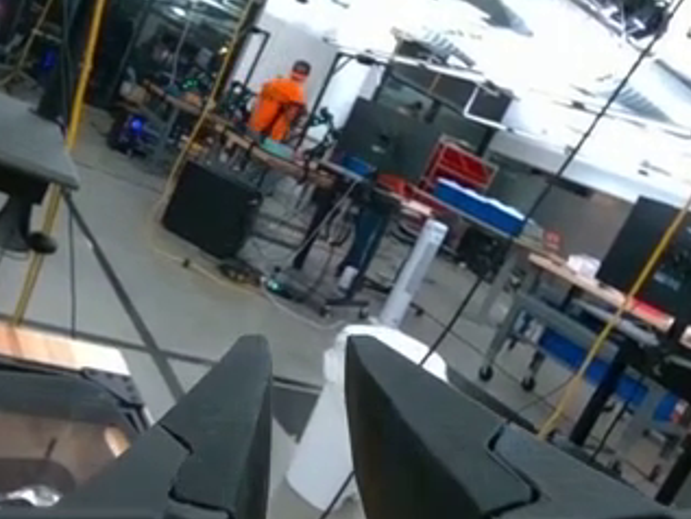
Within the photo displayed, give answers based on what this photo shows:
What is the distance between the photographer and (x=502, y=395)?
465.6 cm

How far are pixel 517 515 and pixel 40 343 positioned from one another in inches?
32.76

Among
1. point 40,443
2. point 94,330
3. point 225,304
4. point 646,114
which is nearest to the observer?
point 40,443

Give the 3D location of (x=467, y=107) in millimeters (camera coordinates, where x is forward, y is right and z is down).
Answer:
(5178, 849, -1082)

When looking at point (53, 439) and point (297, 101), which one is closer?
point (53, 439)

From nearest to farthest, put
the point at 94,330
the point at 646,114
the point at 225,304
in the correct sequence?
the point at 94,330
the point at 225,304
the point at 646,114

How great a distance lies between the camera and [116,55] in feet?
17.427

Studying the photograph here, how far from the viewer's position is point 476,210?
4.552m

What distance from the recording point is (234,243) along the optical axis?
481.0 cm

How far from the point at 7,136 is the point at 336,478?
1703 millimetres

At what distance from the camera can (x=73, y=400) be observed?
24.08 inches

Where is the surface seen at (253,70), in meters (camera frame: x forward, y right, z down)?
(5.182, -0.688, -1.400)

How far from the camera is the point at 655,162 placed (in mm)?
4767

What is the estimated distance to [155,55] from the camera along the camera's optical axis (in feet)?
17.326

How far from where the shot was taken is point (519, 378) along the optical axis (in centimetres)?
519.7

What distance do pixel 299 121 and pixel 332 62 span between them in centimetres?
48.8

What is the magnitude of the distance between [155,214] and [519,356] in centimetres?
290.9

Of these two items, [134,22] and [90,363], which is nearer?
[90,363]

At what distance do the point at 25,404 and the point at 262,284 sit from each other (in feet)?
13.633

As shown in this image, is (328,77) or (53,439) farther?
(328,77)

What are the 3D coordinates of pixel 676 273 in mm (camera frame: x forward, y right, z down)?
(2744, 1186, 49)

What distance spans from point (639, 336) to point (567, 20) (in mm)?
2754

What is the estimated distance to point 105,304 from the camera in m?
3.276
